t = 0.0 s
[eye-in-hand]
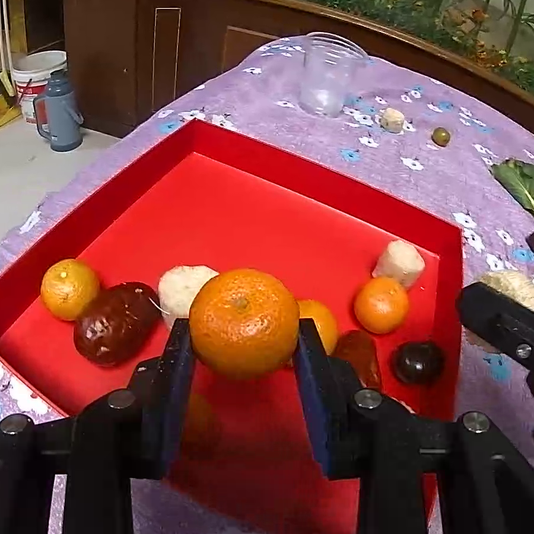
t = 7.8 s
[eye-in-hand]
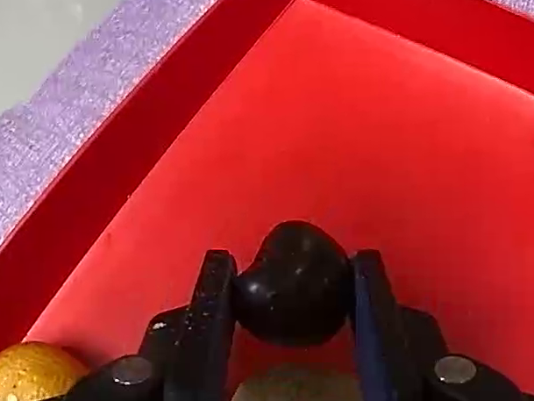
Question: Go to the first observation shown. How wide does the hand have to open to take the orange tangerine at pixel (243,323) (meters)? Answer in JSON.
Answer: {"value_m": 0.033}

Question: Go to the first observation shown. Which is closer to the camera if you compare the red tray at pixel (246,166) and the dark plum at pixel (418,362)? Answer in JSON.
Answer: {"value": "dark plum"}

